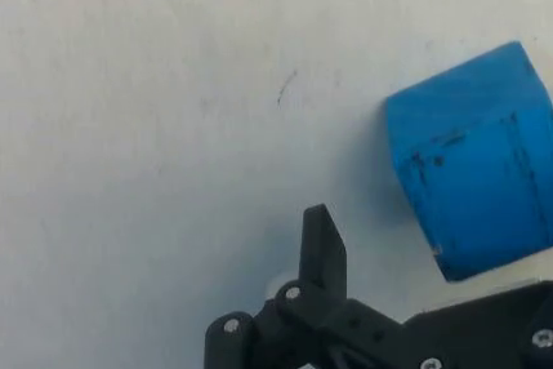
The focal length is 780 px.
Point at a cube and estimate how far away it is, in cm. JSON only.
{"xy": [484, 158], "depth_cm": 23.1}
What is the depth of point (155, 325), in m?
0.325
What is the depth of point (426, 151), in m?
0.230
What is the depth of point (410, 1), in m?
0.255
